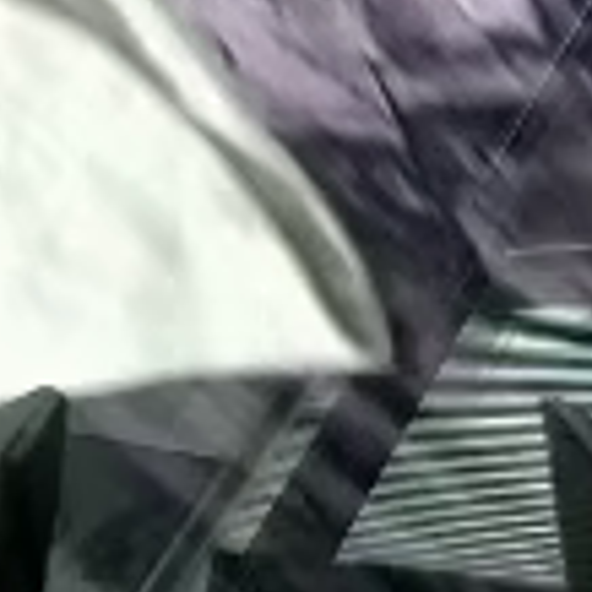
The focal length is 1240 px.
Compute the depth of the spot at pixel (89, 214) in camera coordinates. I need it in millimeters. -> 224mm.
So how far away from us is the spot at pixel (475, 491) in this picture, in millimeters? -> 227mm.
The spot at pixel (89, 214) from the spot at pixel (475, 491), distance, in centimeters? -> 8.6cm.
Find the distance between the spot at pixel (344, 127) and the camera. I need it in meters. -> 0.181m.
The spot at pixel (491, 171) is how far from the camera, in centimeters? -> 17.4cm.
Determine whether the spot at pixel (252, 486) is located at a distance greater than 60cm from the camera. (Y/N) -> N.
